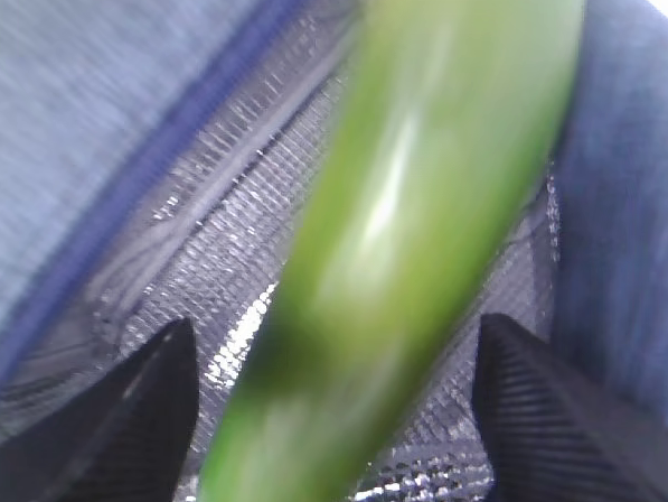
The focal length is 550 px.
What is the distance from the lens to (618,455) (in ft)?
0.229

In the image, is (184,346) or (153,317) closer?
(184,346)

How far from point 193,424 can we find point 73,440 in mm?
45

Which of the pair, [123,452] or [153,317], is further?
[153,317]

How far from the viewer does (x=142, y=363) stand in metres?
0.096

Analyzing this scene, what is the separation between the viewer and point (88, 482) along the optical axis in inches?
2.81

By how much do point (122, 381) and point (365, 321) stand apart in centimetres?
4.3

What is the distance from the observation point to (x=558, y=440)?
0.083m

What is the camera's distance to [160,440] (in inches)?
3.91

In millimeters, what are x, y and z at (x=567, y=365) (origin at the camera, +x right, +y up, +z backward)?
(40, -20, -95)

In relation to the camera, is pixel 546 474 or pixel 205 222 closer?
pixel 546 474

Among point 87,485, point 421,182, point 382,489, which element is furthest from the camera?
point 382,489

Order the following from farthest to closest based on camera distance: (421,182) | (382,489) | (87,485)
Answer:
(382,489)
(421,182)
(87,485)

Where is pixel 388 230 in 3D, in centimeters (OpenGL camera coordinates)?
(1.0, 0.4, -10.0)

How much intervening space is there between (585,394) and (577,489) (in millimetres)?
14

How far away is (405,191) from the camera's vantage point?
0.099 m

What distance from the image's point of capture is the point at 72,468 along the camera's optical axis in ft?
0.225

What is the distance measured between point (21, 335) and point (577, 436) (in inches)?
12.96

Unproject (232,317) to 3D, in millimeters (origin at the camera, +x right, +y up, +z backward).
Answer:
(-56, -37, -306)

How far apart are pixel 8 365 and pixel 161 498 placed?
0.891ft

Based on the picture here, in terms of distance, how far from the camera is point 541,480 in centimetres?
9.1

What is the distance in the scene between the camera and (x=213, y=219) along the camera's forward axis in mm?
312
